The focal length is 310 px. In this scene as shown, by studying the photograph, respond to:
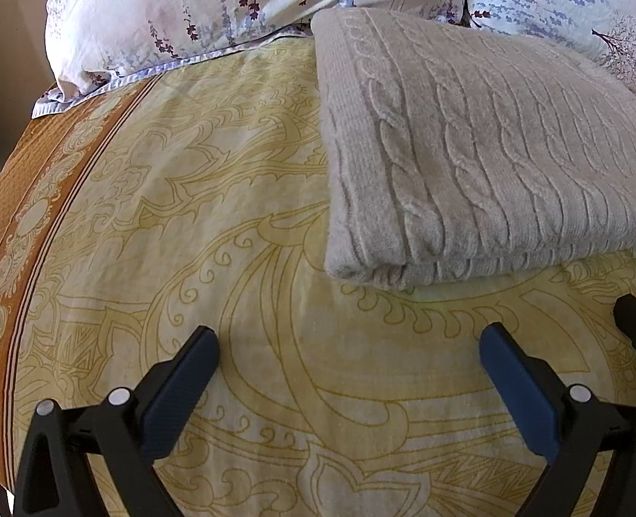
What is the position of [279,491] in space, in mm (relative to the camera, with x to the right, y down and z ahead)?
(-16, 80, 85)

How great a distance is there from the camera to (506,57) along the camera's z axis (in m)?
0.132

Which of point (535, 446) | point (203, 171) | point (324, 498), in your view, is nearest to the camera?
point (535, 446)

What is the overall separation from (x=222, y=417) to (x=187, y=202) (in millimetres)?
111

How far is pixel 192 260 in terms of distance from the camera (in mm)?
138

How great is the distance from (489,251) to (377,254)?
0.043 meters

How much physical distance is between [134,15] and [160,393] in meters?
0.343

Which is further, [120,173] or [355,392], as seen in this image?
[120,173]

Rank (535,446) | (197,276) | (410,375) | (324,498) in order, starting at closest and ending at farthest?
1. (535,446)
2. (324,498)
3. (410,375)
4. (197,276)

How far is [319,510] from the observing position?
0.081 meters

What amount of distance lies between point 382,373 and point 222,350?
0.061 m

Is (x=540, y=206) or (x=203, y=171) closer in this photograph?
(x=540, y=206)

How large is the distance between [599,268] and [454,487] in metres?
0.130

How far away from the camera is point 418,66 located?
4.42 inches

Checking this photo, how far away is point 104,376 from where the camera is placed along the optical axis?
11.0 centimetres

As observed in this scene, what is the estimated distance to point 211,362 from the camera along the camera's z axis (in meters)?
0.107

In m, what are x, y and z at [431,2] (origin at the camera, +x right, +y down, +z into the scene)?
(0.109, -0.263, 0.225)

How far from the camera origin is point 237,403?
103mm

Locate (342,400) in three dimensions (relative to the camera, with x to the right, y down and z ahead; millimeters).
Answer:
(8, 50, 102)

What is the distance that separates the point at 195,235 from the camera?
14.6 cm

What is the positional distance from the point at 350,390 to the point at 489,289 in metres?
0.072

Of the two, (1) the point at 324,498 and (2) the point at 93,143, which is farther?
(2) the point at 93,143

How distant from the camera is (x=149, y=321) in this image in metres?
0.124
